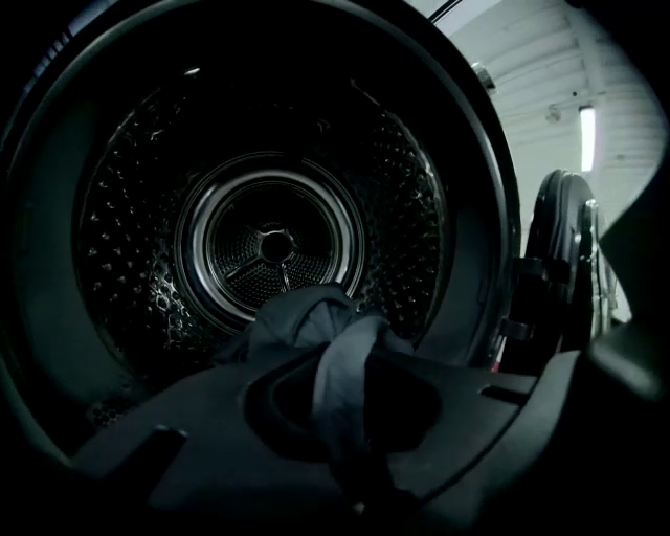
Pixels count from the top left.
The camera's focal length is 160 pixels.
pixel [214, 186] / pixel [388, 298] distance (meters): 0.58
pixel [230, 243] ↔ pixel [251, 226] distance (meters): 0.08
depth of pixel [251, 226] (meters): 0.44
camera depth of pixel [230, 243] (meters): 0.42
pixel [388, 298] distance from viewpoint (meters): 0.40
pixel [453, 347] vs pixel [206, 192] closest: pixel [453, 347]
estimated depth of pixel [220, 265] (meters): 0.41
